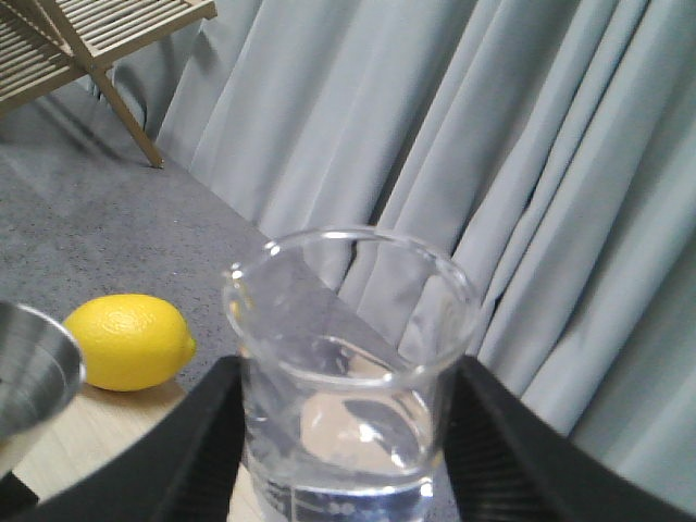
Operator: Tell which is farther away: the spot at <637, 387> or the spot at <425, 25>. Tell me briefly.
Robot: It's the spot at <425, 25>.
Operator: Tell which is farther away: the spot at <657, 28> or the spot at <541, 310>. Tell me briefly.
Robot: It's the spot at <541, 310>.
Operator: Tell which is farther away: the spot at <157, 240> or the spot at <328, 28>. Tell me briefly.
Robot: It's the spot at <328, 28>.
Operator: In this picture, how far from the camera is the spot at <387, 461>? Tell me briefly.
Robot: The camera is 9.5cm from the spot at <387, 461>.
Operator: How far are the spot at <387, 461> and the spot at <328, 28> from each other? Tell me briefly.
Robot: It comes to 74.9cm.
